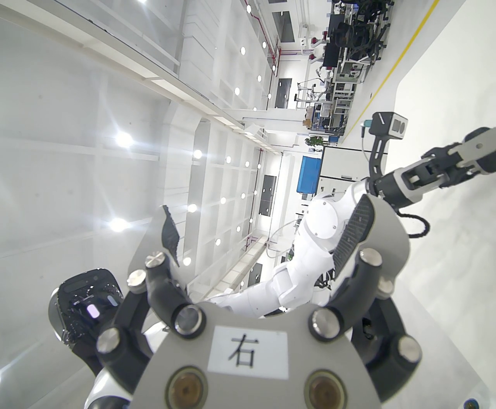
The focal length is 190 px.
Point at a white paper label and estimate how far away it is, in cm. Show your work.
Position in the image: (240, 351)
Opposite edges: (211, 349), (288, 356)
Apparent span = √((288 - 211)² + (356 - 349)²) = 77 px
True span ≈ 2.3 cm
Depth = focal length × true span / apparent span = 190 × 2.3 / 77 = 5.7 cm
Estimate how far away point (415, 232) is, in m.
0.410
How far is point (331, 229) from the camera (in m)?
0.331
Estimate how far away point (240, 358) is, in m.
0.051
